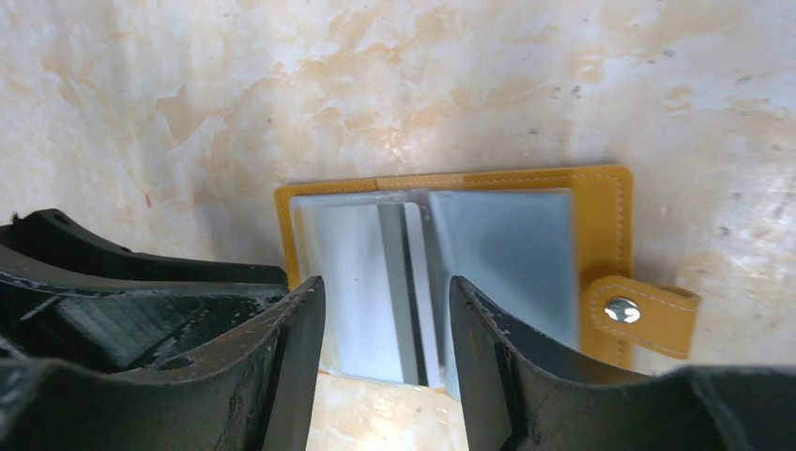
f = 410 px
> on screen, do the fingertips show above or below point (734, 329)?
In the image, the fingertips are above point (734, 329).
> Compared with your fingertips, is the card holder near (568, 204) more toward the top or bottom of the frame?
The card holder near (568, 204) is closer to the top edge than the fingertips.
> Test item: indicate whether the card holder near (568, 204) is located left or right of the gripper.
It's right for the card holder near (568, 204).
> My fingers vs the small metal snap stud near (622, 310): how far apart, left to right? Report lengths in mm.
For the small metal snap stud near (622, 310): 80mm to the right.
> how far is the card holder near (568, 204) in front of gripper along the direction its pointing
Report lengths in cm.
Around 2.1cm to go.
